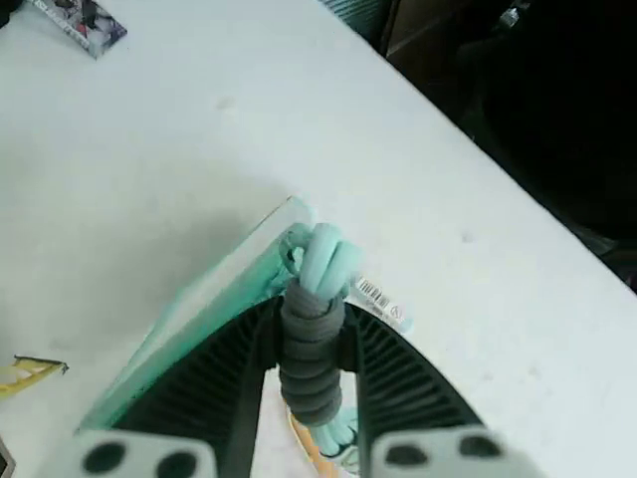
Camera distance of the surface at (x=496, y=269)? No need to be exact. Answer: 43cm.
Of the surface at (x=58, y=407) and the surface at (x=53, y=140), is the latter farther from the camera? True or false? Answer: True.
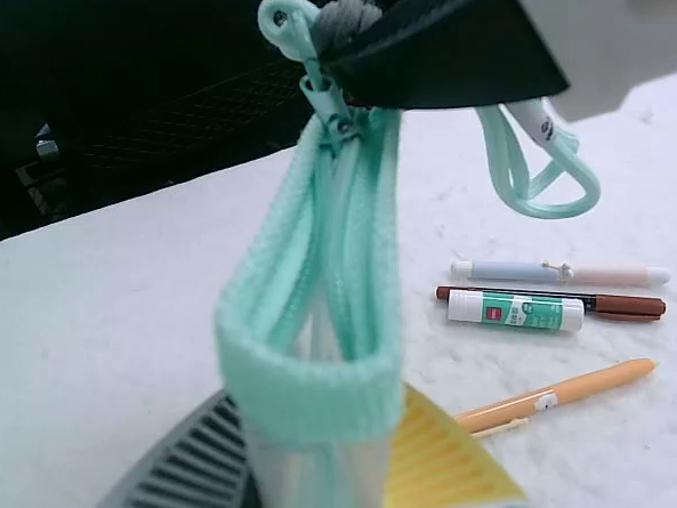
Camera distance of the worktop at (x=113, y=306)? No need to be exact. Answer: 37cm.
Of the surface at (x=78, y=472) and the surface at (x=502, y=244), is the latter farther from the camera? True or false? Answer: True.
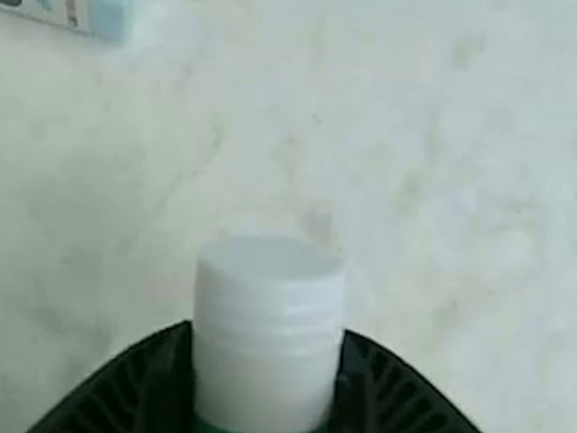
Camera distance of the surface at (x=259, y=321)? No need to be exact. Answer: 12cm.
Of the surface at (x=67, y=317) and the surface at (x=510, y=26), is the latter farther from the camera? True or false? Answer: True.
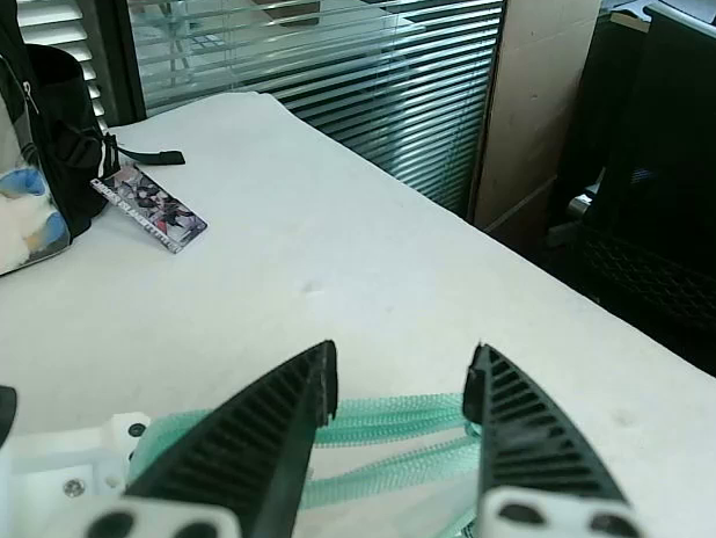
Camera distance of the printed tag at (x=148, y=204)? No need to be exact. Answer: 49cm.
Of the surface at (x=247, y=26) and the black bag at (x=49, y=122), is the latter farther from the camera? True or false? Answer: False.
